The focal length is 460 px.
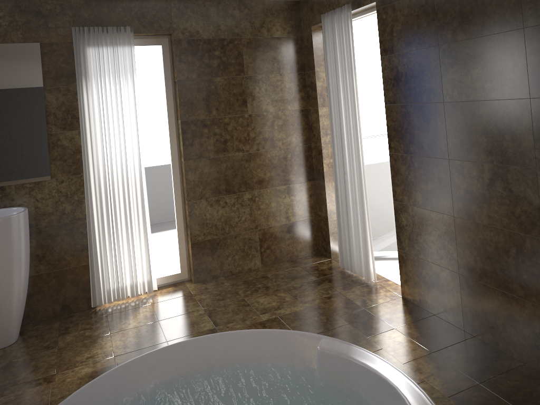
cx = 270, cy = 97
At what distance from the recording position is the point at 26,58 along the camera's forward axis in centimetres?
353

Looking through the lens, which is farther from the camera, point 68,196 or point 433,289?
point 68,196

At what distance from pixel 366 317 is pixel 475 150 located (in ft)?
4.55

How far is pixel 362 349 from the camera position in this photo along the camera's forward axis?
2.35 metres

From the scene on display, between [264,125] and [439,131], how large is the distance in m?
1.79

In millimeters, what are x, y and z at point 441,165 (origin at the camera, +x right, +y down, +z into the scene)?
(1094, 431, 2904)

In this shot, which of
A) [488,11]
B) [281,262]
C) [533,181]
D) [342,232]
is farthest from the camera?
[281,262]

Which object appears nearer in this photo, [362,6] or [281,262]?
[362,6]

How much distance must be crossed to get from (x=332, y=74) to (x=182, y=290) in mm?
2241

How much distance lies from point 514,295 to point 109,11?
347cm

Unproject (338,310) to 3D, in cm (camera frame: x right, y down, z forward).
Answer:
(49, 152, 325)

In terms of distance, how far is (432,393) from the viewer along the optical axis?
2.10 meters

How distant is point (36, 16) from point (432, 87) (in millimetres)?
2999

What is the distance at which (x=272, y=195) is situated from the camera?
169 inches

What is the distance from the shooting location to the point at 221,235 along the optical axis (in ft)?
13.4

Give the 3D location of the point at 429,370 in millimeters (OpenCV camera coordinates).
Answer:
(863, 1477, 2467)

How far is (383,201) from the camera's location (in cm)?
427

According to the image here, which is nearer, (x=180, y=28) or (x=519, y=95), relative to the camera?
(x=519, y=95)

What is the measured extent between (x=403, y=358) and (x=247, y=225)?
6.20 ft

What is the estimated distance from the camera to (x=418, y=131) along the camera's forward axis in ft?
10.1

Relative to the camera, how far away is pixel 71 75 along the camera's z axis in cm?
365

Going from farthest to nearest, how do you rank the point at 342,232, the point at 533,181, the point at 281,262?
the point at 281,262 → the point at 342,232 → the point at 533,181

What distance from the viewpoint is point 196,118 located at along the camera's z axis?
4042 mm
